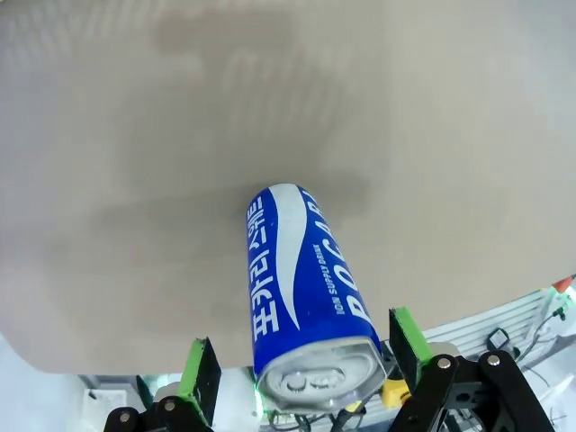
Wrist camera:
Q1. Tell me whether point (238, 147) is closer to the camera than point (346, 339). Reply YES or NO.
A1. NO

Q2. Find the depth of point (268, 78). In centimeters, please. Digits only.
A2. 18.4

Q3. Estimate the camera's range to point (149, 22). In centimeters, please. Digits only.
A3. 15.5

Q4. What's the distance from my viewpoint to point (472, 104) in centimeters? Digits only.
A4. 21.0

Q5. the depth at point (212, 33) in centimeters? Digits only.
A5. 16.5

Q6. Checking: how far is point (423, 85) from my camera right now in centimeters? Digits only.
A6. 19.9

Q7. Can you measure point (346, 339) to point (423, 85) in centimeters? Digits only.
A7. 17.9

